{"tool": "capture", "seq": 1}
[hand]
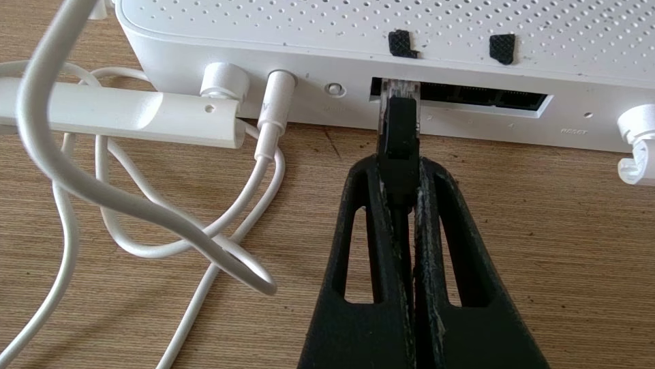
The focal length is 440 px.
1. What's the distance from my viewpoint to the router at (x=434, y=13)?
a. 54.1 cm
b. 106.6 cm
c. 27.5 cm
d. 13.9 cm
d
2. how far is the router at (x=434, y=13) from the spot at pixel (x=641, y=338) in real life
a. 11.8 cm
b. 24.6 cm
a
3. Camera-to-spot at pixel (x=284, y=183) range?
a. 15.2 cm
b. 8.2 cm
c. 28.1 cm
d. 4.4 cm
a
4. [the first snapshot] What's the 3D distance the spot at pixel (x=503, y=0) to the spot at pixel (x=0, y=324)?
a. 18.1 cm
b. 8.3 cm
a
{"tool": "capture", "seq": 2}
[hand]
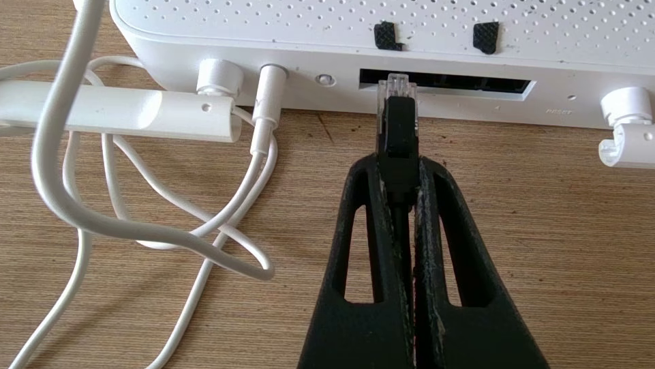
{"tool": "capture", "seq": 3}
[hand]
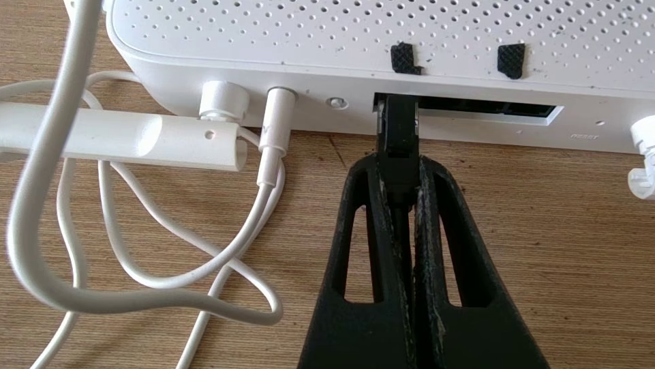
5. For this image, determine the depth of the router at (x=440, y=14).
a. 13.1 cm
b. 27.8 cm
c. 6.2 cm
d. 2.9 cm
a
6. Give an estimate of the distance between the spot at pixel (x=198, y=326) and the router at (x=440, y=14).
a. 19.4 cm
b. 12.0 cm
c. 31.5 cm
b
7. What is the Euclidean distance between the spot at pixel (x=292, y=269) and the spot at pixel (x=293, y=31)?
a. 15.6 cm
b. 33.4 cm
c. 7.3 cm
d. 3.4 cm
c
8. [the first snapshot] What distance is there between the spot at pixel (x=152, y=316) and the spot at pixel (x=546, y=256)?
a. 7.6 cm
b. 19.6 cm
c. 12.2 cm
c
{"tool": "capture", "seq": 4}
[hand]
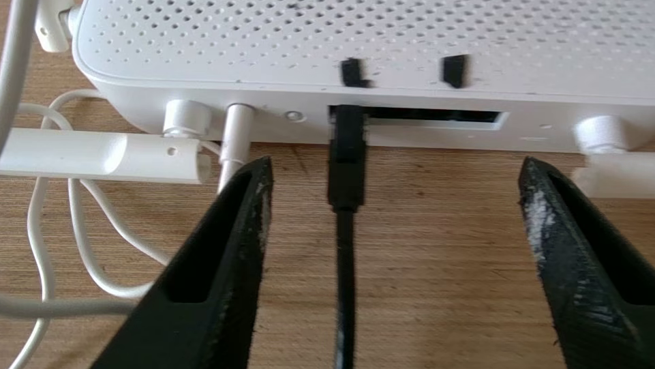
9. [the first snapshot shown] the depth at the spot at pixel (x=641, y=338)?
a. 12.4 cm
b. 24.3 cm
a
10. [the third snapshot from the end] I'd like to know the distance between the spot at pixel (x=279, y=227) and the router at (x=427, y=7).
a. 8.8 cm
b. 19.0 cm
a
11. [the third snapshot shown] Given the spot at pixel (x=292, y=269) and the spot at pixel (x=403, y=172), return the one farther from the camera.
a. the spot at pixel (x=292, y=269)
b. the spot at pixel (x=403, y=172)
a
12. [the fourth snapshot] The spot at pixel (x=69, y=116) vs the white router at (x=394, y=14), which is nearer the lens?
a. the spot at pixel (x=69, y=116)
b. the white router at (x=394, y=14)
b
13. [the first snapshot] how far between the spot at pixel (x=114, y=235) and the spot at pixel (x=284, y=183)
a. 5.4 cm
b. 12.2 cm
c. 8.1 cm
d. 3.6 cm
a
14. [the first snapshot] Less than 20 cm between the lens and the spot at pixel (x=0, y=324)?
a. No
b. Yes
b
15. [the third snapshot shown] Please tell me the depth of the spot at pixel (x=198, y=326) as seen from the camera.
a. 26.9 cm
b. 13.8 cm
b
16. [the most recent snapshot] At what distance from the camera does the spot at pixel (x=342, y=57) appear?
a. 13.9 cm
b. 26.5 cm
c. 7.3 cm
a
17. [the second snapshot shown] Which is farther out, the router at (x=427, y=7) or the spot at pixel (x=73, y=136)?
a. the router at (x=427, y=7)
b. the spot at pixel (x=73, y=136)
b
